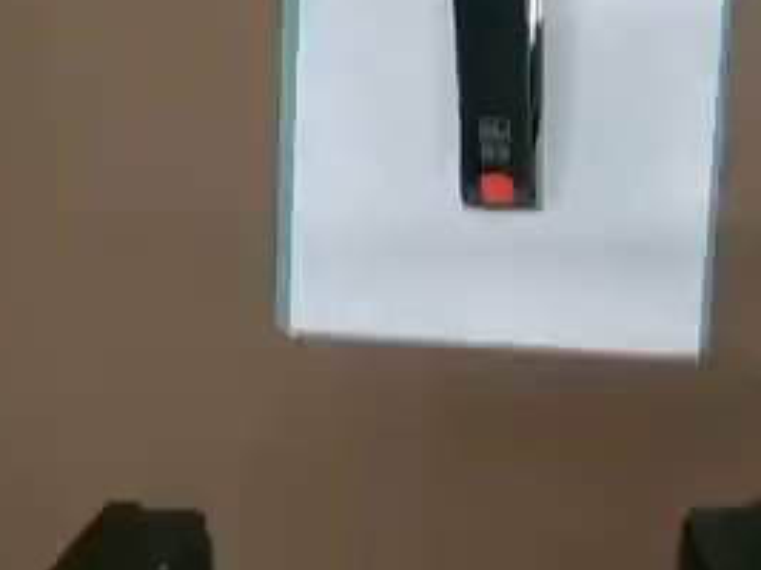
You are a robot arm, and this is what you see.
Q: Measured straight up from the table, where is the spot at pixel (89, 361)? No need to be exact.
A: Around 0 inches
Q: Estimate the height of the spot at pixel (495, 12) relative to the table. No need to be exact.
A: Around 3 inches
